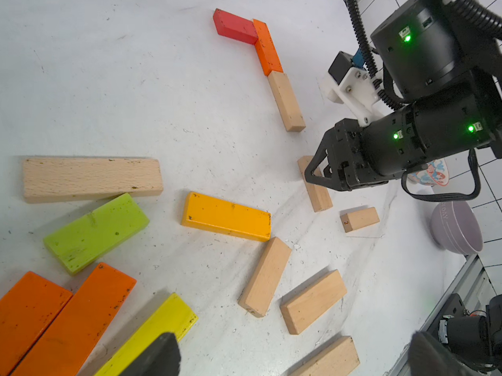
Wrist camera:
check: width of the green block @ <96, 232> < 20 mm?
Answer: no
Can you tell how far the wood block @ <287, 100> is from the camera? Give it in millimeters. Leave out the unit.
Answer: 392
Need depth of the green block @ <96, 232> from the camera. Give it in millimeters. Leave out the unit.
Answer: 196
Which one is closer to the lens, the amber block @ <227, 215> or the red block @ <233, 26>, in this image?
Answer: amber block
